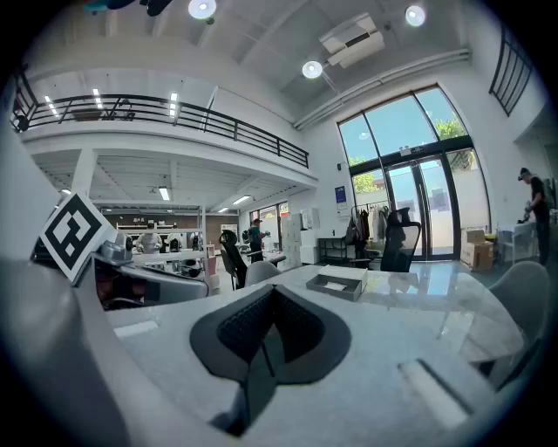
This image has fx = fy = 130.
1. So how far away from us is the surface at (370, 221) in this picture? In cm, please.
280
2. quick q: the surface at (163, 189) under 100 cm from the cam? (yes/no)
No.
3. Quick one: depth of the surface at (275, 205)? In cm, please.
567
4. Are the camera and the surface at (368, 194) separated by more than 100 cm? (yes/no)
Yes.
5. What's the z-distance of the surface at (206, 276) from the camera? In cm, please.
190
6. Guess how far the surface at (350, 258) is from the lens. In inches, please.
121
